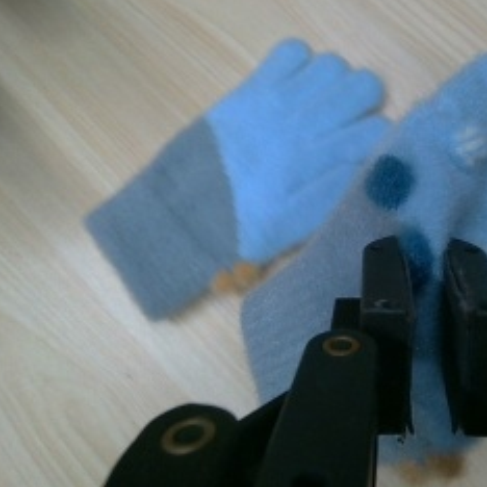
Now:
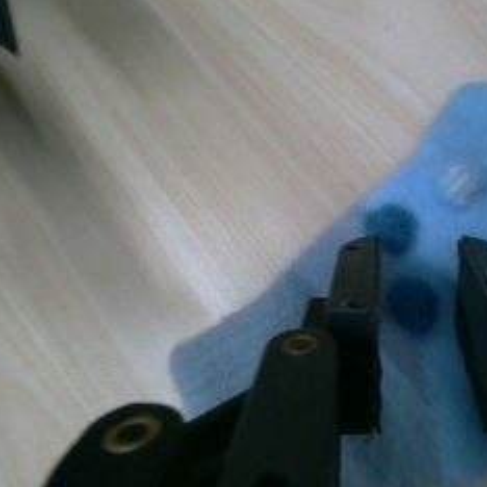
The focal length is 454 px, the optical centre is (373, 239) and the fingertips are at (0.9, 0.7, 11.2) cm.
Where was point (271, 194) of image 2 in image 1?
[141, 113]
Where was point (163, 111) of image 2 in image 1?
[58, 59]
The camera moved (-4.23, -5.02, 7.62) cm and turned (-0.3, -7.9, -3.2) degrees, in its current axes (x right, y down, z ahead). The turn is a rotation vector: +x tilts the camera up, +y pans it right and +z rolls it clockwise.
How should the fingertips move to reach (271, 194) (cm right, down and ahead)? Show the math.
In image 1: (141, 113)
Lens distortion: small
With the camera's turn undone = (141, 113) rotated by (0.3, 7.9, 3.2) degrees = (222, 107)
Shift in y = 107 - 194 = -87 px
Pixels from centre = 107 - 239 = -132 px
Depth = (focal length · move down - pixels from centre · move ahead) / shift = (454 · (-5.02) - (-132) · 7.62) / (-87) = (-2279.08 - (-1005.84)) / (-87) = -1273.24 / (-87) = 14.6 cm
Right of the camera = (x - centre x) · depth / focal length = (271 - 373) · 14.6 / 454 = -3.3 cm
Down from the camera = (y - centre y) · depth / focal length = (194 - 239) · 14.6 / 454 = -1.4 cm
Offset = (right, down, depth) - fingertips = (-3.3, -1.4, 14.6) - (0.9, 0.7, 11.2) = (-4.2, -2.1, 3.4) cm
Between the fingers? no
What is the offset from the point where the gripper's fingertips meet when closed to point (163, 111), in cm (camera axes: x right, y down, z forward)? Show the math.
In image 1: (58, 59)
Lens distortion: small
With the camera's turn undone = (58, 59) rotated by (0.3, 7.9, 3.2) degrees = (152, 56)
Shift in y = 56 - 111 = -55 px
Pixels from centre = 56 - 239 = -183 px
Depth = (focal length · move down - pixels from centre · move ahead) / shift = (454 · (-5.02) - (-183) · 7.62) / (-55) = (-2279.08 - (-1394.46)) / (-55) = -884.62 / (-55) = 16.1 cm
Right of the camera = (x - centre x) · depth / focal length = (163 - 373) · 16.1 / 454 = -7.4 cm
Down from the camera = (y - centre y) · depth / focal length = (111 - 239) · 16.1 / 454 = -4.5 cm
Offset = (right, down, depth) - fingertips = (-7.4, -4.5, 16.1) - (0.9, 0.7, 11.2) = (-8.3, -5.2, 4.9) cm
Between the fingers? no
